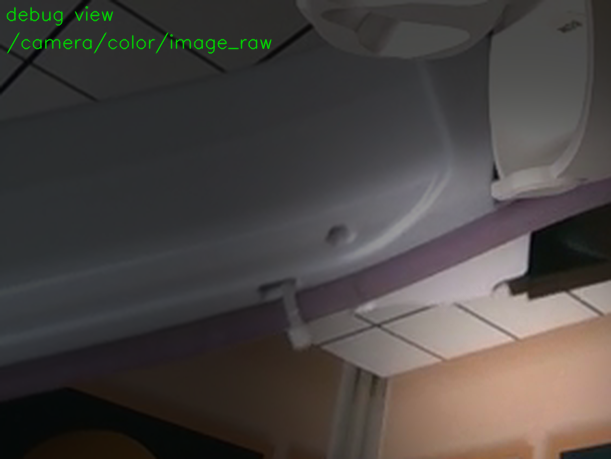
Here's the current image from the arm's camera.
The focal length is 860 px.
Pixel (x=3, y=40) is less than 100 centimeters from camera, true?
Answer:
yes
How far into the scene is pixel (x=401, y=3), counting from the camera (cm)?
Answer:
about 7.4 centimeters
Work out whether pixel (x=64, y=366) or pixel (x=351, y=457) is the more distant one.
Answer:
pixel (x=351, y=457)
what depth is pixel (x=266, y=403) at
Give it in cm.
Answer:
about 93.6 centimeters
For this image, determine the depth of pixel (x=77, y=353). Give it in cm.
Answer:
about 20.5 centimeters
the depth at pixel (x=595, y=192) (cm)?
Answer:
about 17.1 centimeters
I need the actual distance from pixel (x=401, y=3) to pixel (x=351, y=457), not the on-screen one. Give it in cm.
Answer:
about 92.1 centimeters
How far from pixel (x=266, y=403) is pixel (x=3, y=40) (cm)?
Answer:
about 49.1 centimeters
